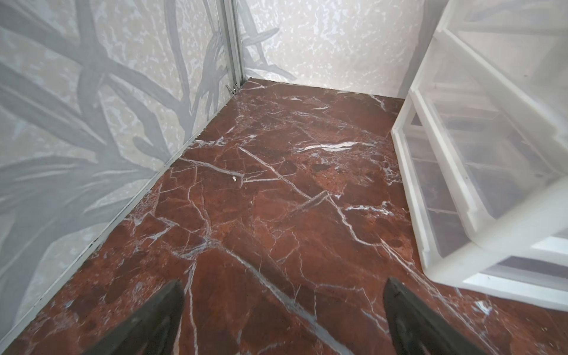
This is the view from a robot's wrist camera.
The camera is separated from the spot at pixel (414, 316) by 2.8 inches.
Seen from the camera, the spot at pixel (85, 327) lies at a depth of 6.5 inches.
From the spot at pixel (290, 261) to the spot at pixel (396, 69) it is 17.0 inches.
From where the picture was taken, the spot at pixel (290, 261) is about 7.9 inches away.
